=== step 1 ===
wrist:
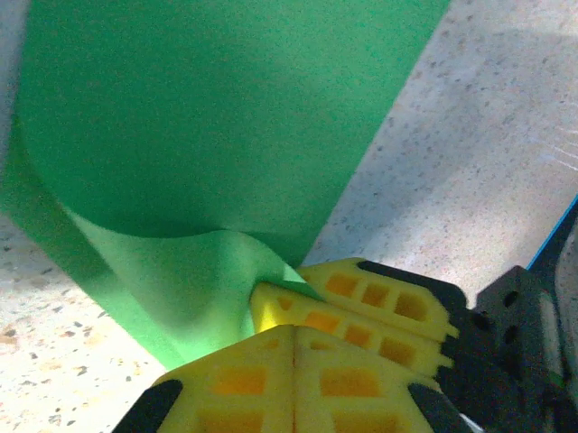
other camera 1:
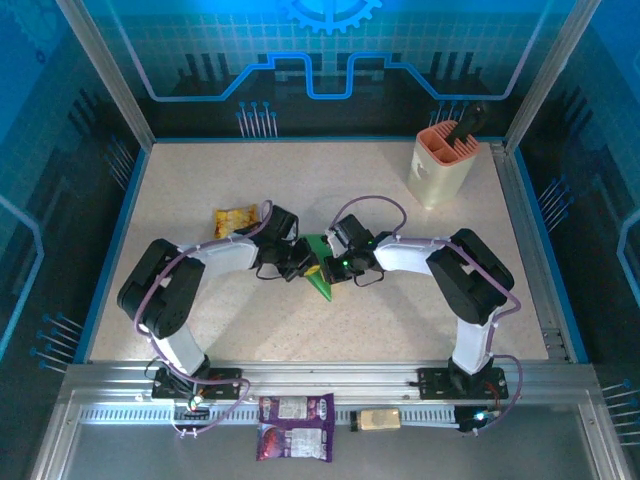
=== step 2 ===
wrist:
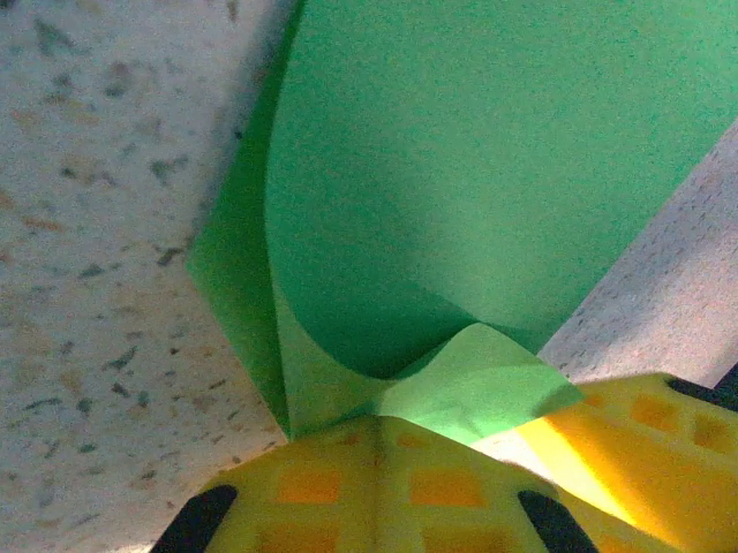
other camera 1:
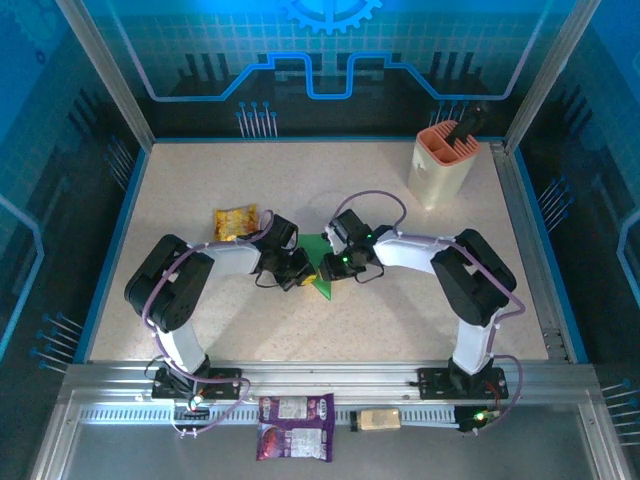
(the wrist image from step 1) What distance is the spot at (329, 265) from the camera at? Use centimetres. Roughly 13.0cm.
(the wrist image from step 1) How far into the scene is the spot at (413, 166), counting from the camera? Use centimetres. About 16.0cm from the camera.
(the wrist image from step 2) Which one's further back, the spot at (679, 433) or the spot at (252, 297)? The more distant is the spot at (679, 433).
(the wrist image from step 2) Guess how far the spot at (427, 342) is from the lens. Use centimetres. About 8.7cm.
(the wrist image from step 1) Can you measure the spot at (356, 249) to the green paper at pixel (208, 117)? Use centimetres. About 10.2cm, straight-line.
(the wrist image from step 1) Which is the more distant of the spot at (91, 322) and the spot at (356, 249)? It's the spot at (356, 249).
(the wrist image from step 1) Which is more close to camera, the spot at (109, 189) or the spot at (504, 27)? The spot at (109, 189) is nearer.
